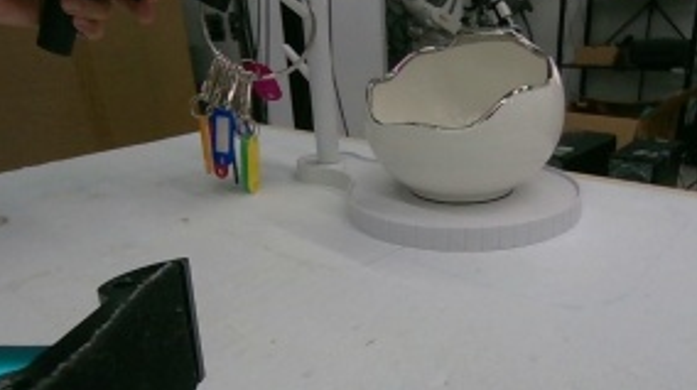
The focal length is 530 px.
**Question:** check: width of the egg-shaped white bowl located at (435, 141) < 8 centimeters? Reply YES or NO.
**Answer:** NO

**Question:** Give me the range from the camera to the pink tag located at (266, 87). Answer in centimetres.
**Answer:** 43.0 centimeters

